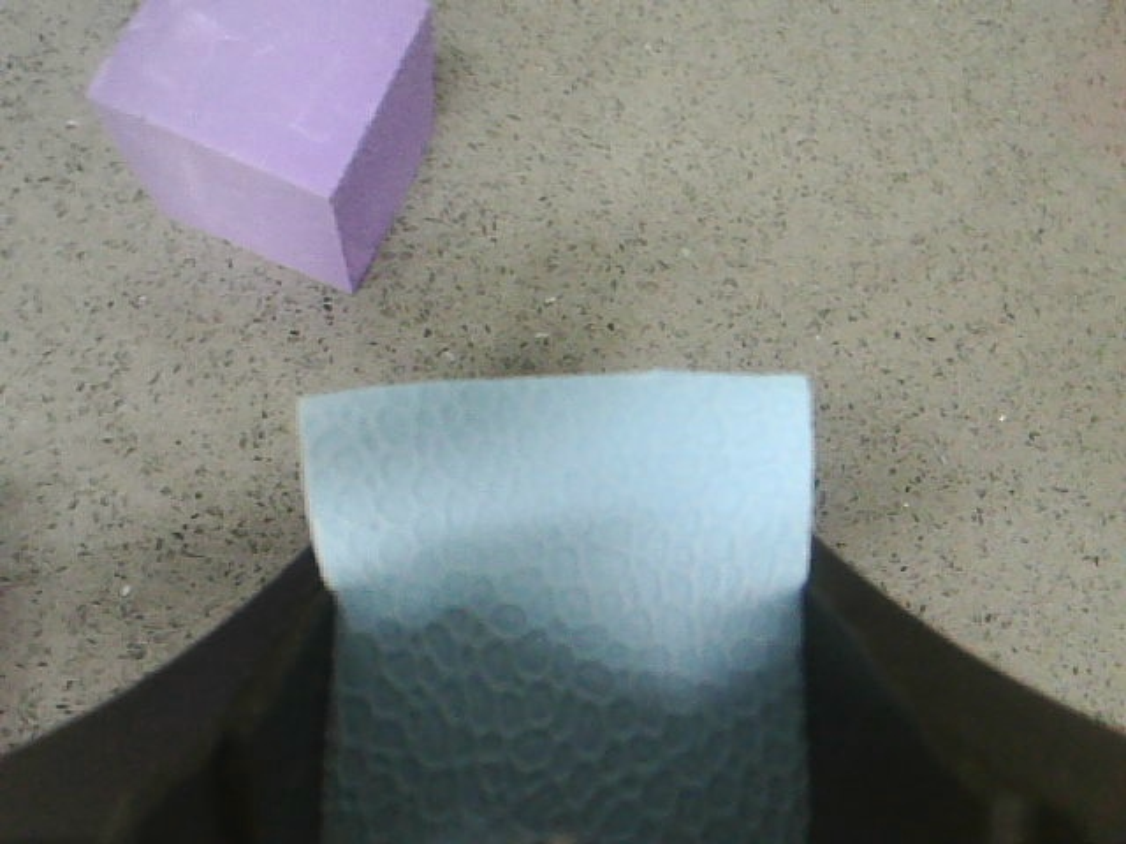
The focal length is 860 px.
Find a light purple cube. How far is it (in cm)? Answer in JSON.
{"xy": [271, 122], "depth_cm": 19.8}
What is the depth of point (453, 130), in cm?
27.2
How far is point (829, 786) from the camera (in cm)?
8.9
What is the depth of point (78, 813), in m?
0.06
